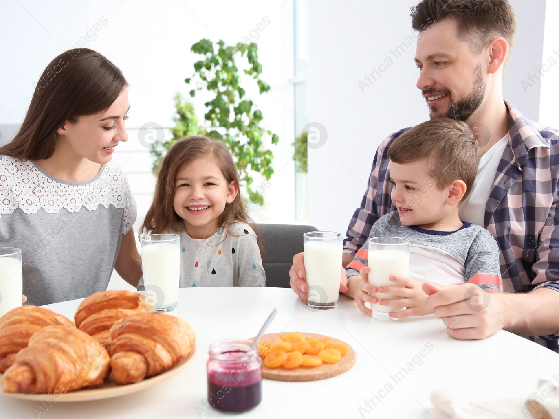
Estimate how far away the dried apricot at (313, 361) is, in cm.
84.8
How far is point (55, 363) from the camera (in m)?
0.695
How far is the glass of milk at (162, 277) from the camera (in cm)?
118.3
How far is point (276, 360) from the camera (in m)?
0.851
